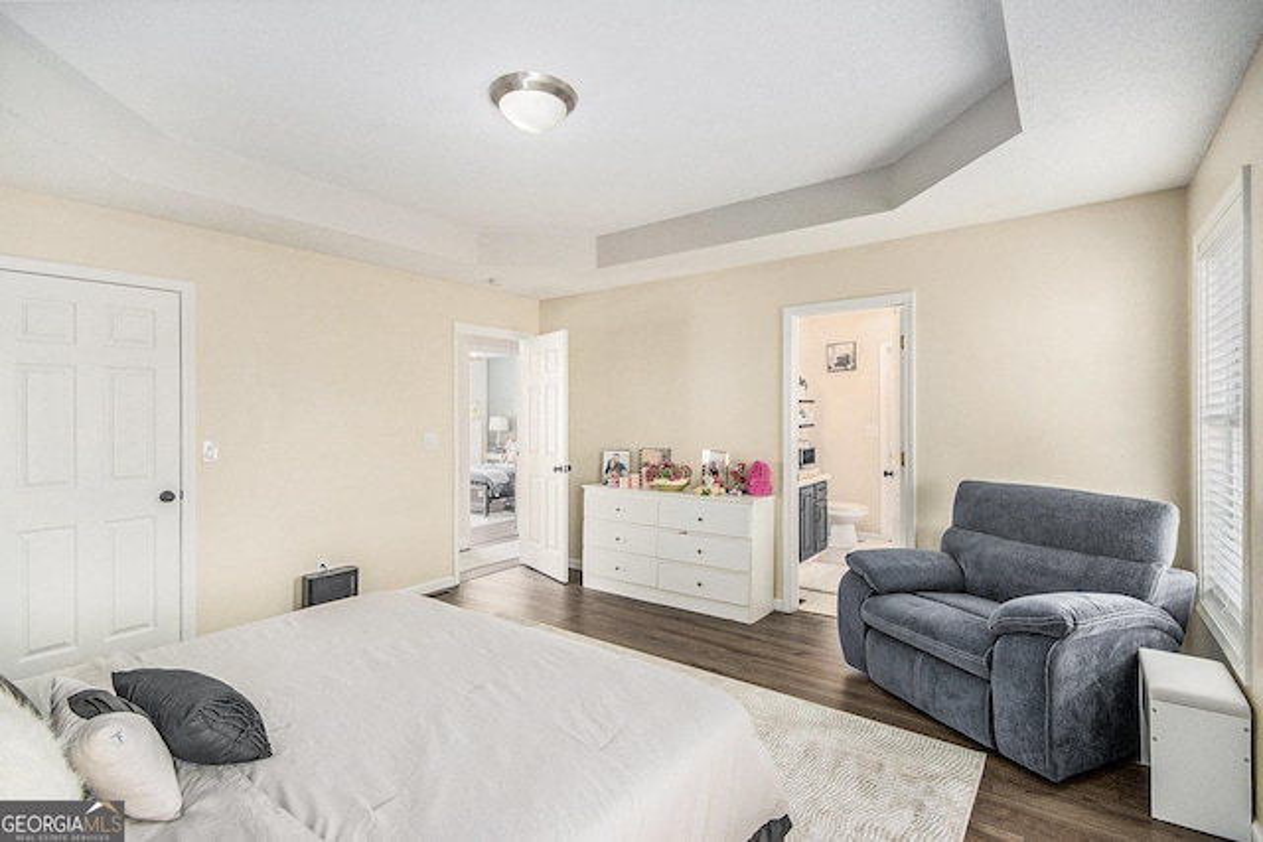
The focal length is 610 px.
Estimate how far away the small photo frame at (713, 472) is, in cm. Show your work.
Opposite edges: (714, 449), (714, 489)
Actual span ≈ 29.6 cm
Span in the image = 489 - 449 = 40 px
Depth = focal length · actual span / span in the image = 610 · 29.6 / 40 = 451.4 cm
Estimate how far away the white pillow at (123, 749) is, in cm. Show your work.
Opposite edges: (70, 677), (161, 822)
Actual span ≈ 33.0 cm
Span in the image = √((161 - 70)² + (822 - 677)²) = 171 px
Depth = focal length · actual span / span in the image = 610 · 33.0 / 171 = 117.7 cm
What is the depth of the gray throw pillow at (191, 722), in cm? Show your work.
Opposite edges: (112, 672), (271, 754)
Actual span ≈ 41.9 cm
Span in the image = √((271 - 112)² + (754 - 672)²) = 179 px
Depth = focal length · actual span / span in the image = 610 · 41.9 / 179 = 142.8 cm
